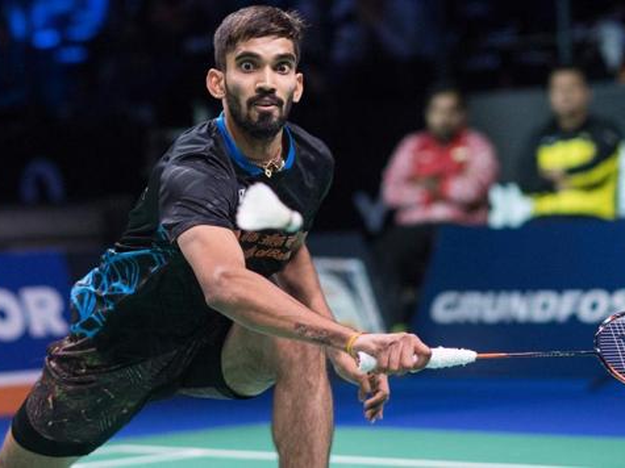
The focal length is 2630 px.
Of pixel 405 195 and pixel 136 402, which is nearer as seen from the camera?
pixel 136 402

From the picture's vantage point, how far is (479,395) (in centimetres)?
1623

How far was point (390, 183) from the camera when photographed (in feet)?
59.3

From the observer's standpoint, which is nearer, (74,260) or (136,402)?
(136,402)

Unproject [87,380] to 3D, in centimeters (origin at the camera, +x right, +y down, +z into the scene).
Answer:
(-70, 46, 823)

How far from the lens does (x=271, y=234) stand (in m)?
7.87

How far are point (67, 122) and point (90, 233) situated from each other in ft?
6.10

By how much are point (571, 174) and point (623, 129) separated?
89.7 inches

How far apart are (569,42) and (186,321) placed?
37.8 ft

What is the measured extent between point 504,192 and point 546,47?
2.09 metres

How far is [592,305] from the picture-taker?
638 inches

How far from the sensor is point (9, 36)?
23227mm

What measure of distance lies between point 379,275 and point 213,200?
429 inches

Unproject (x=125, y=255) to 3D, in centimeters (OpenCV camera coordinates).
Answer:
(-58, 7, 812)

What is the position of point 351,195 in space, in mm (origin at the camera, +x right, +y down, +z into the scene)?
(324, -319, 21648)

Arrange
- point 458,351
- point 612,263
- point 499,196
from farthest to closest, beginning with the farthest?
point 499,196
point 612,263
point 458,351

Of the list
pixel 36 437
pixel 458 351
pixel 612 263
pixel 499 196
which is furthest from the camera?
pixel 499 196

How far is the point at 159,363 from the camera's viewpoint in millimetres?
8220

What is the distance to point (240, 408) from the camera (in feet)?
52.1

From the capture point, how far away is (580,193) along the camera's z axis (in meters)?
16.9

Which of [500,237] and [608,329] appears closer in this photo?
[608,329]

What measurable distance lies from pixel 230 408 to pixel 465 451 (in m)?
3.91

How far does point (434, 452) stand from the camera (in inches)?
478
